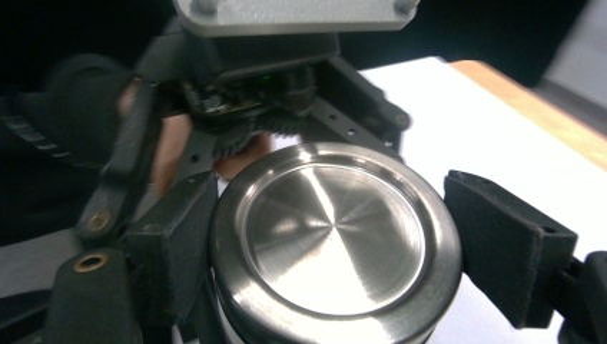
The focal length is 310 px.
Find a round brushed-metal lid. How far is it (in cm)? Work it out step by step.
Location: (335, 254)
Opposite edges: (212, 242), (458, 242)
Span in pixels = 458 - 212 = 246 px
True span: about 6.2 cm
Distance = focal length * true span / span in pixels = 310 * 6.2 / 246 = 7.8 cm
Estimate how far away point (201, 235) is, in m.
0.08
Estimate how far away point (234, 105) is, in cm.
11.1
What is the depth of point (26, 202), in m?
0.29
